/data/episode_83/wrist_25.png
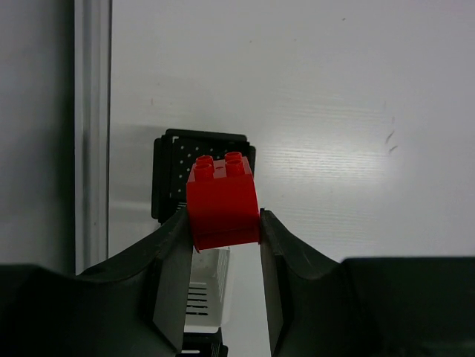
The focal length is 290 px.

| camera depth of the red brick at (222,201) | 13.7 cm. |
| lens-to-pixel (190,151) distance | 24.4 cm. |
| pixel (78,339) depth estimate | 4.7 cm. |
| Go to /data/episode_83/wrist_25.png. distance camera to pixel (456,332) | 2.9 cm. |
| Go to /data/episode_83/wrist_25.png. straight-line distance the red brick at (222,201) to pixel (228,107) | 23.1 cm. |
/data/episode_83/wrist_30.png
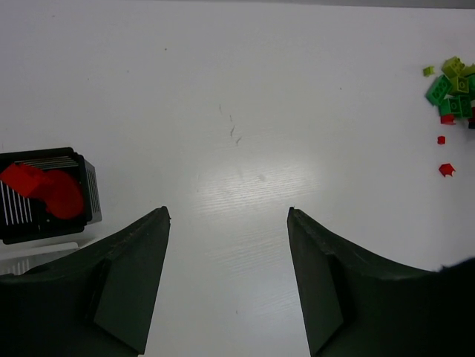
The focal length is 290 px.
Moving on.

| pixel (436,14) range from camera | 62.3 cm. |
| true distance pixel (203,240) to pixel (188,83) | 23.7 cm. |
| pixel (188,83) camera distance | 44.1 cm. |
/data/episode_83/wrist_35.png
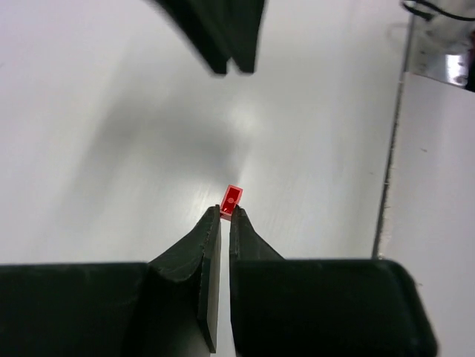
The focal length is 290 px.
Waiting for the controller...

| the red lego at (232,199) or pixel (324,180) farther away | Pixel (324,180). |
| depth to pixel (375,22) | 46.2 cm. |
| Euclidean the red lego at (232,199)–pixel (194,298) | 8.9 cm. |
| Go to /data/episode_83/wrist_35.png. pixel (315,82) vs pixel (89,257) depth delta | 9.1 cm. |
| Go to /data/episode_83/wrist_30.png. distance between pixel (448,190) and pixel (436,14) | 38.0 cm. |
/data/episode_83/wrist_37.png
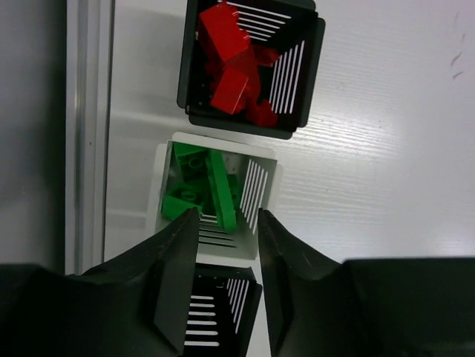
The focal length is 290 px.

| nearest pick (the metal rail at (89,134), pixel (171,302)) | Pixel (171,302). |
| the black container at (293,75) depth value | 21.0 cm. |
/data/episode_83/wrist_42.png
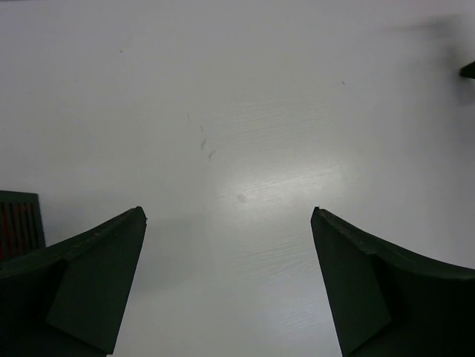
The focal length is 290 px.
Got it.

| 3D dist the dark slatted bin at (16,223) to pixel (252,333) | 29.3 cm. |
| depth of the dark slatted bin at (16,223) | 28.2 cm. |
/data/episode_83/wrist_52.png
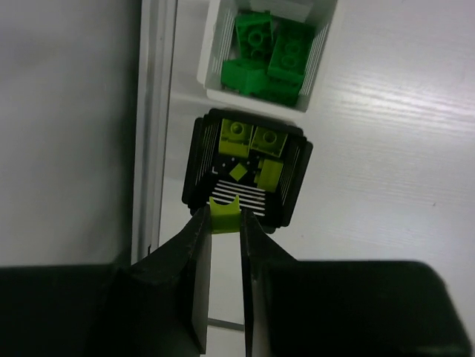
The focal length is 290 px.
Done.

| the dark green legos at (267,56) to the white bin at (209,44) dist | 9.7 cm. |
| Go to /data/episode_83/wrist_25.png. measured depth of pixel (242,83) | 34.6 cm. |
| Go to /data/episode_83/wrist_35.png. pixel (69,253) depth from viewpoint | 32.7 cm. |
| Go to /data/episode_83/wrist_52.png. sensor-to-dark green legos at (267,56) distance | 27.3 cm. |
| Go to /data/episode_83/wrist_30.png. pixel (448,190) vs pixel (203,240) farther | Pixel (448,190). |
